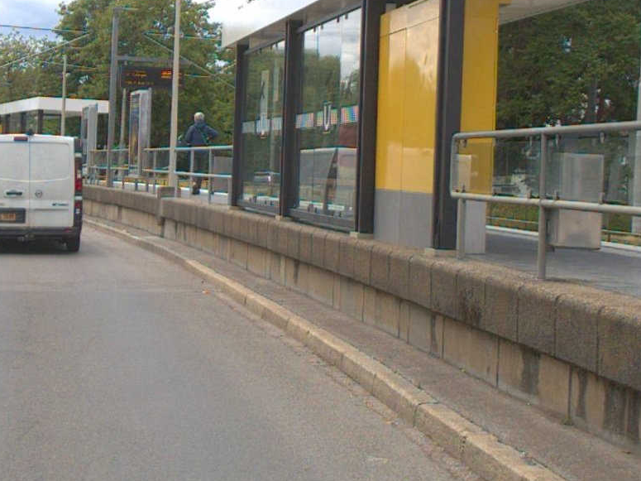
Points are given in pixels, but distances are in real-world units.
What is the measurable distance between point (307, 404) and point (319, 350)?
245 centimetres

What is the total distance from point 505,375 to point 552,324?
3.48 feet

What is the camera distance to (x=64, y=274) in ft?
61.1

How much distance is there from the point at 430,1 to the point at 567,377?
5.84 metres

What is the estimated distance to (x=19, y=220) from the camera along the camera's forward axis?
21.6 meters

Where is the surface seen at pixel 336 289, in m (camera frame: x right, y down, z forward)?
(0.15, 0.47, 13.58)

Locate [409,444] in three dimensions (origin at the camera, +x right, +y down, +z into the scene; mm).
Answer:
(498, 1102, 7762)

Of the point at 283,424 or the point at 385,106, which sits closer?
the point at 283,424

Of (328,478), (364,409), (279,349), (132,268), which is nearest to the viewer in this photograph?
(328,478)

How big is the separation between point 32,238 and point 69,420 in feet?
45.2

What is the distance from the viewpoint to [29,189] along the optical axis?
2149 centimetres

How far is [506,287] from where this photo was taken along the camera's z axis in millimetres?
8556

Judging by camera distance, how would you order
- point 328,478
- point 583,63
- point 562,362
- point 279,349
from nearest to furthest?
1. point 328,478
2. point 562,362
3. point 279,349
4. point 583,63

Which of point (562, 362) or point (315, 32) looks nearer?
point (562, 362)

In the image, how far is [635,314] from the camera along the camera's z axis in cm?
678

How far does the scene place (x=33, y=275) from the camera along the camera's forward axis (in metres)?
18.5

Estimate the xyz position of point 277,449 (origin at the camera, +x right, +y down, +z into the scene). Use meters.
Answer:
(-0.24, 1.12, 7.58)

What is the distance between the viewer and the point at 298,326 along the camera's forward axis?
12445mm

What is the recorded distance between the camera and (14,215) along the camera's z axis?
70.1 feet

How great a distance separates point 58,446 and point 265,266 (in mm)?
9912

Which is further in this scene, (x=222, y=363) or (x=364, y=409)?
(x=222, y=363)

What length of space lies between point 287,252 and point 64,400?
6907 mm

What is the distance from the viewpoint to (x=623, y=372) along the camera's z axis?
6861 millimetres
